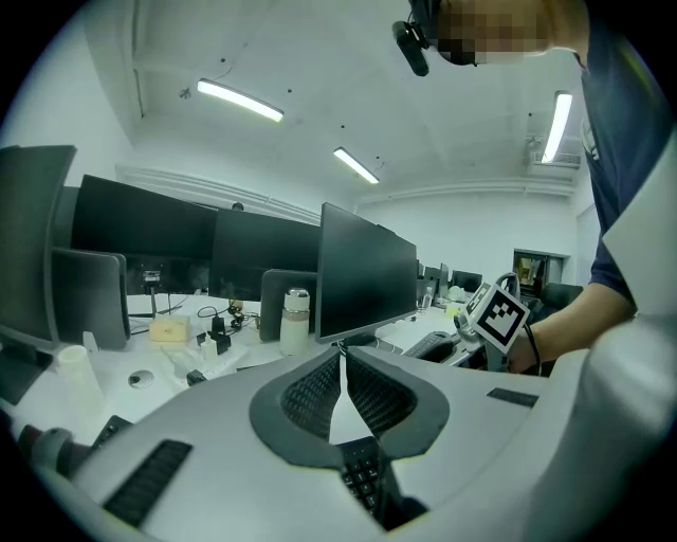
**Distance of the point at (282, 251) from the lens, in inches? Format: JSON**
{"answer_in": 26.4}

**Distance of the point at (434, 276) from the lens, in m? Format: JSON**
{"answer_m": 2.222}

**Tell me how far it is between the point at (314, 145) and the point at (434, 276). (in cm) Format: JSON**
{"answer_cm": 335.5}

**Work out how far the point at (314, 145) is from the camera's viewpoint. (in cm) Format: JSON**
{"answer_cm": 278.7}

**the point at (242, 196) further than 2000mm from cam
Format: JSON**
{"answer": true}

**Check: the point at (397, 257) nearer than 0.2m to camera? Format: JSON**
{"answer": false}

